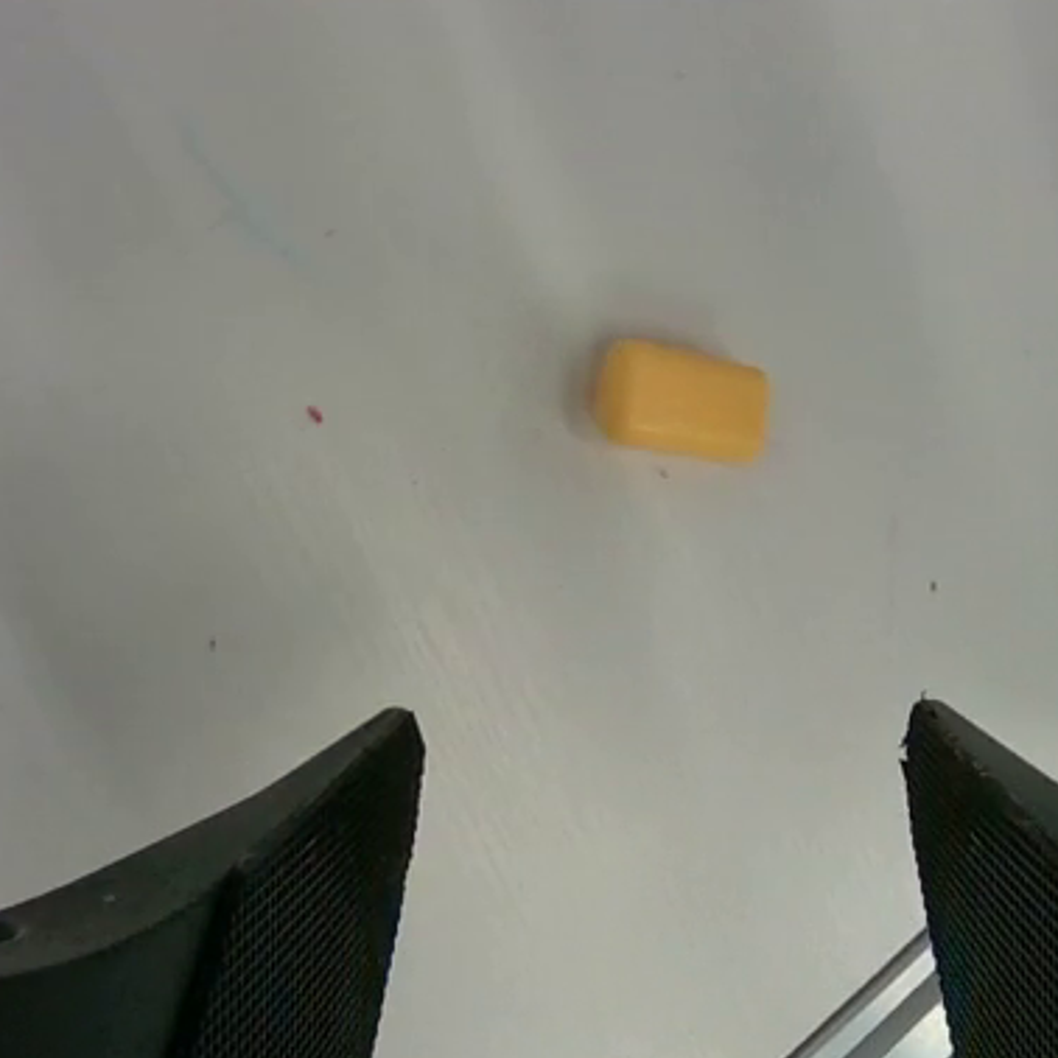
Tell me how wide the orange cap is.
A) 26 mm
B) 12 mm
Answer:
A) 26 mm
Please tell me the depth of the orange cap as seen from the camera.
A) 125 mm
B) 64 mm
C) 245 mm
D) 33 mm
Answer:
C) 245 mm
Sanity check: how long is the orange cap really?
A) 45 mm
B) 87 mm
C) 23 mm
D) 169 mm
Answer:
A) 45 mm
